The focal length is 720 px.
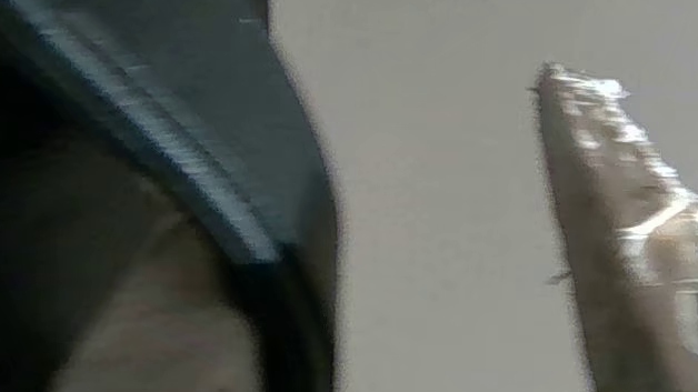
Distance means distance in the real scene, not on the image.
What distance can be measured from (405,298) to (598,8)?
20.1 cm

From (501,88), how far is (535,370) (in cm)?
16.9

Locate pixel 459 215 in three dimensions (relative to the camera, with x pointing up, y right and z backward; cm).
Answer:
(-1.1, 6.3, -41.4)

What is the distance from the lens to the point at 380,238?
43.3cm

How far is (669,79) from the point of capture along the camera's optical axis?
0.358m

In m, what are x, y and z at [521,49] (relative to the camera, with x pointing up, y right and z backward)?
(0.078, 0.091, -0.374)

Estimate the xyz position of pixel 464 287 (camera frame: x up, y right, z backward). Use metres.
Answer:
(-0.053, 0.067, -0.427)

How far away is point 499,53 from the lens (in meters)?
0.378

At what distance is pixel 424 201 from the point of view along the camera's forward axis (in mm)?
417

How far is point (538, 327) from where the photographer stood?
1.381 ft

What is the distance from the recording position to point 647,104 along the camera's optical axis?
36.6 cm

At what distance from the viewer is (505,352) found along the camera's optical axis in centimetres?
43.3

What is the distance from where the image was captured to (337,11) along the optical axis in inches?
15.59

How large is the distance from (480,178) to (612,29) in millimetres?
107

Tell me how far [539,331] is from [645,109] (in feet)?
0.465

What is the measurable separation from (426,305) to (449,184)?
0.079 metres

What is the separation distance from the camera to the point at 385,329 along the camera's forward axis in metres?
0.453
